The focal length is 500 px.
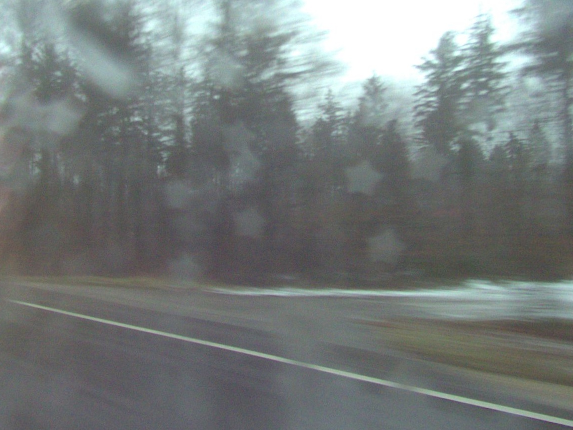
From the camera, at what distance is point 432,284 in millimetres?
19727

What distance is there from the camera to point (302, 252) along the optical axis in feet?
65.1

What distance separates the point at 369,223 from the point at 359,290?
4440 millimetres

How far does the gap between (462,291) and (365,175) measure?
223 inches

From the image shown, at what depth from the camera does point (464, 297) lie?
1609 centimetres

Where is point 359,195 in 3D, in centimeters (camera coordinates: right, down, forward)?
(292, -76, 2089)

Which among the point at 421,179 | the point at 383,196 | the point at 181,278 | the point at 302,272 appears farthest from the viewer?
the point at 383,196

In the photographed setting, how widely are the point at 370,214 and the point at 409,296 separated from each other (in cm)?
435

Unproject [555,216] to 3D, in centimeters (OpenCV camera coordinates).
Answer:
(467, 3, 949)

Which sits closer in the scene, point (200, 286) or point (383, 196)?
point (200, 286)

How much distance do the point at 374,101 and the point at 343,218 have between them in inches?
175

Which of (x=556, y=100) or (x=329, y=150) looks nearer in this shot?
(x=556, y=100)

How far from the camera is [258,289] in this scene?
562 inches

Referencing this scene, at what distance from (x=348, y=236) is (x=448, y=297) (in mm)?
5722

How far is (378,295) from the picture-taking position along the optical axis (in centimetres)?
1508

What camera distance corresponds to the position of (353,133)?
2013 cm

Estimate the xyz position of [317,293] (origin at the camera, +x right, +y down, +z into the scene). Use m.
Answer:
(0.84, 2.19, 14.48)

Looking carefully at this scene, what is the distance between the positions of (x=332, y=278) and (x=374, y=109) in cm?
621

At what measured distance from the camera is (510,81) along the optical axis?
979 centimetres

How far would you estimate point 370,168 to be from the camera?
21527 millimetres

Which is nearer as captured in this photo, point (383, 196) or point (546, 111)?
point (546, 111)

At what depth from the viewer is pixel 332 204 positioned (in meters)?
19.4

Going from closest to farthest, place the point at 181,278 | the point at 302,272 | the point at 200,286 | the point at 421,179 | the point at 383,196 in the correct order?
the point at 200,286 → the point at 181,278 → the point at 302,272 → the point at 421,179 → the point at 383,196
